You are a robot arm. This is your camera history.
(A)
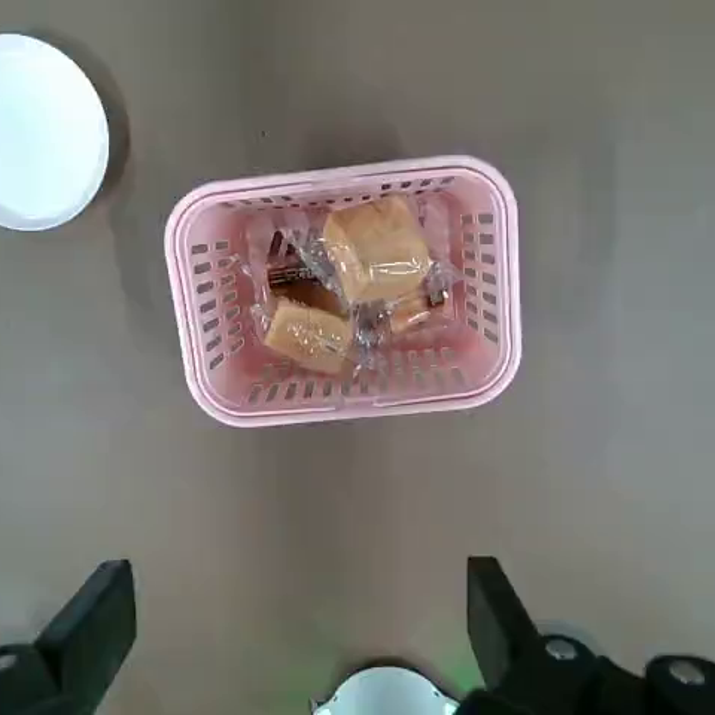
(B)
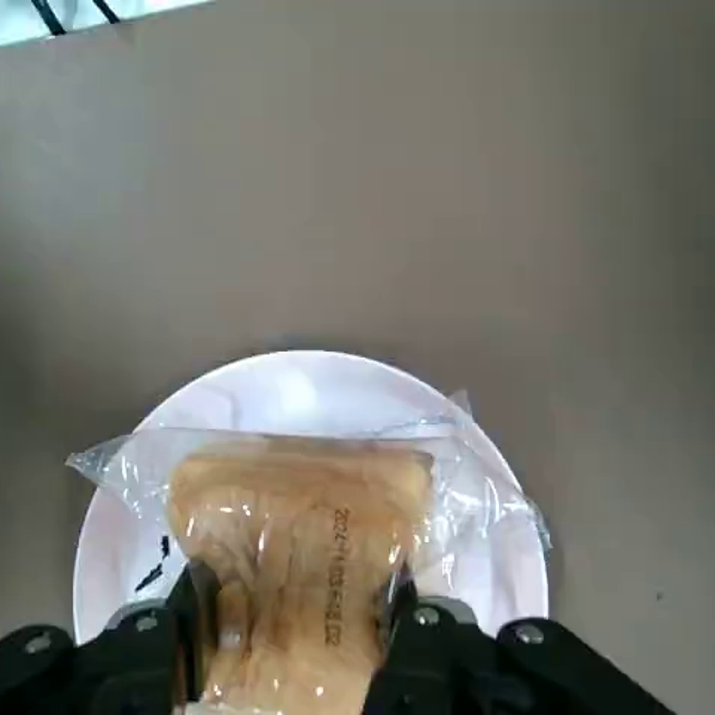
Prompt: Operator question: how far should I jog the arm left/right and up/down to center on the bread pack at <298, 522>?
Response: 0.1 cm left and 1.3 cm up to line up with the bread pack at <298, 522>.

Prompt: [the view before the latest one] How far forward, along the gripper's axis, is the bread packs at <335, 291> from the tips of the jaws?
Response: Roughly 36.8 cm.

